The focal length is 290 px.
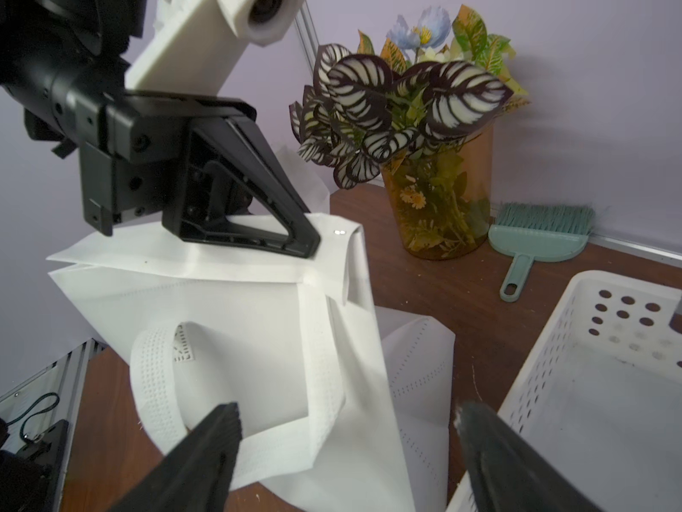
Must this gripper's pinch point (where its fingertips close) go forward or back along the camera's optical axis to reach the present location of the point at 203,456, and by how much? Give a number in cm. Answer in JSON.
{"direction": "back", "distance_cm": 2.3}

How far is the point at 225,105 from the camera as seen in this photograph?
0.575ft

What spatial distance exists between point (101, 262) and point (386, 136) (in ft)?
0.842

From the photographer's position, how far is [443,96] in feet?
0.819

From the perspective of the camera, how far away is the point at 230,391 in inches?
7.89

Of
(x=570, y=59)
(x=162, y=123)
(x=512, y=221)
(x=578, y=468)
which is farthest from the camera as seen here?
(x=512, y=221)

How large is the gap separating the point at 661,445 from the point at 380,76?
358mm

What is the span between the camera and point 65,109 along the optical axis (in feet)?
0.511

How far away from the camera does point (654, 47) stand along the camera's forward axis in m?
0.277

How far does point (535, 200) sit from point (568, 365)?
26.6 cm

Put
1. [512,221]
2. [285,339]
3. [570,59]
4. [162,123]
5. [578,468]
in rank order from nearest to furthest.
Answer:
[162,123], [285,339], [578,468], [570,59], [512,221]

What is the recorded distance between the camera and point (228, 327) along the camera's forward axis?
0.616 feet

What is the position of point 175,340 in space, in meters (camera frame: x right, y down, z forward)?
(-0.108, 0.051, 0.185)

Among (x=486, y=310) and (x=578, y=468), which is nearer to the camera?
(x=578, y=468)

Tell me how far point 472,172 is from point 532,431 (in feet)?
0.909

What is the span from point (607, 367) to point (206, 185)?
36.5cm

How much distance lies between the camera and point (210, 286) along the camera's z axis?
0.179m

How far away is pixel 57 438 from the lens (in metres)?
0.421

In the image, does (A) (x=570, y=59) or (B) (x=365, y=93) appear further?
(A) (x=570, y=59)

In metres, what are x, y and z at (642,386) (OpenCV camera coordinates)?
(0.260, 0.105, 0.249)

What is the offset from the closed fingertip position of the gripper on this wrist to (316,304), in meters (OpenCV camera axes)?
(-0.013, -0.026, 0.063)

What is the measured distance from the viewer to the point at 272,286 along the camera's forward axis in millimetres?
169

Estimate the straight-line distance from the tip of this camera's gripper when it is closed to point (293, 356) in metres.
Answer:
0.091

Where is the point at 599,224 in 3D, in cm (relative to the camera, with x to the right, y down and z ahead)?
(36.0, -4.1, 40.4)

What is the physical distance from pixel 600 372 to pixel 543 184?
10.51 inches

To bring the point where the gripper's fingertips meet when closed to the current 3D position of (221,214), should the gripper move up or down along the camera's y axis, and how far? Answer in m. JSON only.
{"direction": "up", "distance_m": 0.075}

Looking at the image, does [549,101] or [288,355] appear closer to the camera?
[288,355]
